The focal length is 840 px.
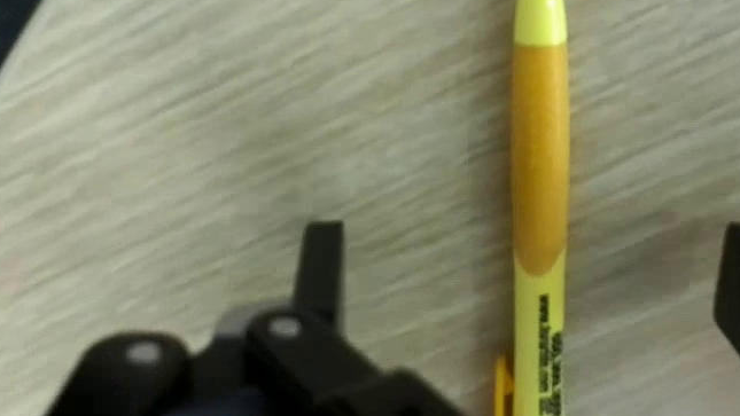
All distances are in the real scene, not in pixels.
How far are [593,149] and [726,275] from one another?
0.115 ft

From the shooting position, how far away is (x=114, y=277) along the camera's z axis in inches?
6.83

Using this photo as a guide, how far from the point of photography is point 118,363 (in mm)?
110

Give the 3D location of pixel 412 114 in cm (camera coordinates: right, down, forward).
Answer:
(0.8, -1.8, 16.0)

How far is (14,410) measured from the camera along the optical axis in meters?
0.19

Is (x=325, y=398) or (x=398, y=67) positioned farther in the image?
(x=398, y=67)

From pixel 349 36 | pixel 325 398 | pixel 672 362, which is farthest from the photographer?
pixel 672 362

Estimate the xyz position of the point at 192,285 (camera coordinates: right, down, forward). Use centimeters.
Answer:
(-3.7, 1.6, 17.5)

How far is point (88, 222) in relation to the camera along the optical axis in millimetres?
168

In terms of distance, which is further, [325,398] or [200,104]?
[200,104]

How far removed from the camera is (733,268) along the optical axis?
6.24 inches

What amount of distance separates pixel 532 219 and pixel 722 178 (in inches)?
1.56

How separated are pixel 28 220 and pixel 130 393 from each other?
0.08 metres

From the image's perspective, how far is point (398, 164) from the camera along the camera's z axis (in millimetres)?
165

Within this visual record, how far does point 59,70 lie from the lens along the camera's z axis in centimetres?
15.4

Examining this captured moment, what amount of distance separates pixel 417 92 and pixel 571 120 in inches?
1.21

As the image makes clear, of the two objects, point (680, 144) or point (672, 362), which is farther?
point (672, 362)

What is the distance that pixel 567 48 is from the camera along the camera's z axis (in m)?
0.15

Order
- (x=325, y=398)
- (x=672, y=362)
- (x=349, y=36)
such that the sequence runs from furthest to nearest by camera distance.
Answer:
(x=672, y=362)
(x=349, y=36)
(x=325, y=398)

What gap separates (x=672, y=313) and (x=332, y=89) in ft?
0.29

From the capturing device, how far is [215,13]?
0.15 metres

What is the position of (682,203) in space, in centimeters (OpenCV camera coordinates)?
(6.3, -0.1, 16.9)
